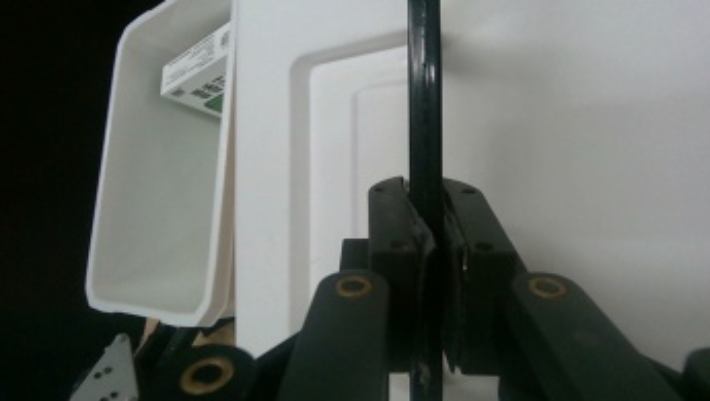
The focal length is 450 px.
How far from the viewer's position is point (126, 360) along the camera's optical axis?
13.77 inches

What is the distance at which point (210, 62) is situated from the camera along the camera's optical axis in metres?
0.366

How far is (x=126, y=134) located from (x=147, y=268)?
4.66 inches

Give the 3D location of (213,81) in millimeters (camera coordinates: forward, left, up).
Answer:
(390, 122, 103)

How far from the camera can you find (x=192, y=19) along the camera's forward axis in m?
0.369

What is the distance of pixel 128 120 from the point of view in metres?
0.403

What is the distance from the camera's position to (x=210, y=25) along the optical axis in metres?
0.376

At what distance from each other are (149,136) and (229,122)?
0.179m

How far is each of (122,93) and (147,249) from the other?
13.9 centimetres

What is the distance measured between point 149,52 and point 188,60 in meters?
0.053

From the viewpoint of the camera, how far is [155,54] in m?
0.417

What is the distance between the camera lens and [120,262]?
388 millimetres

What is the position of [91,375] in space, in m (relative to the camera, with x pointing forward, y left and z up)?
(0.342, 0.193, -0.128)

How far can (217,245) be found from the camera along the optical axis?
26.2 centimetres

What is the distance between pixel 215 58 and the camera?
1.190 feet

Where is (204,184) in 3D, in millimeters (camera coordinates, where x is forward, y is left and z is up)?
(446, 146, 16)
